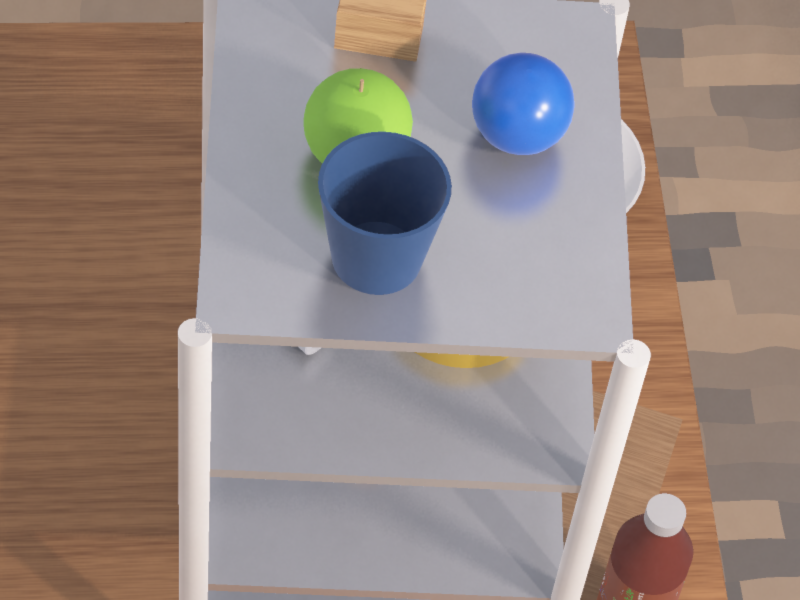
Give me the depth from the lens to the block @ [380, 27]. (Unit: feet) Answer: ~5.3 feet
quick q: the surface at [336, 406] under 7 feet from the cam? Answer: yes
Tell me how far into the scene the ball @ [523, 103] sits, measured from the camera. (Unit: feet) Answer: ~5.1 feet
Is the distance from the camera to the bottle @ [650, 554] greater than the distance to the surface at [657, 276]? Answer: no
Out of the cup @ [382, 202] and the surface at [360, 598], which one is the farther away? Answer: the surface at [360, 598]
